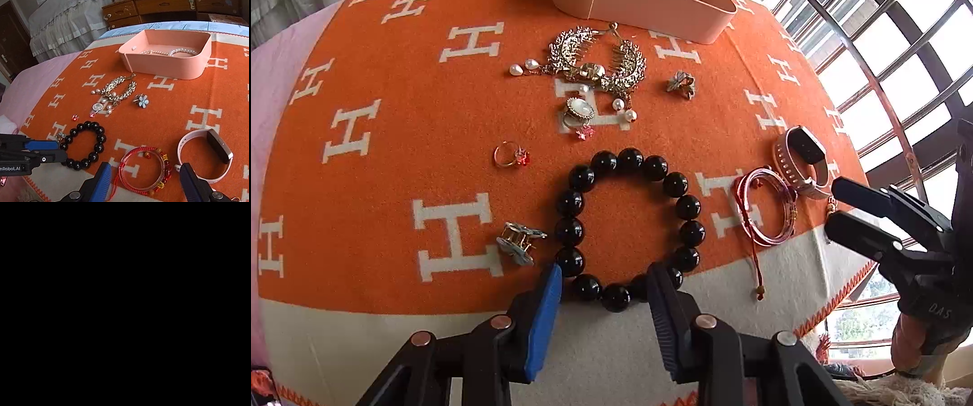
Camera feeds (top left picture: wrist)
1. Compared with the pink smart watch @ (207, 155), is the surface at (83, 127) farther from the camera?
Yes.
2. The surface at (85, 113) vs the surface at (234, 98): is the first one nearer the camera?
No.
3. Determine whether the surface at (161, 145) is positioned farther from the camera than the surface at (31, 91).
No.
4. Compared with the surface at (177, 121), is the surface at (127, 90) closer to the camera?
No.
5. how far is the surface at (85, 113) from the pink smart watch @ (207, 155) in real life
226 millimeters.
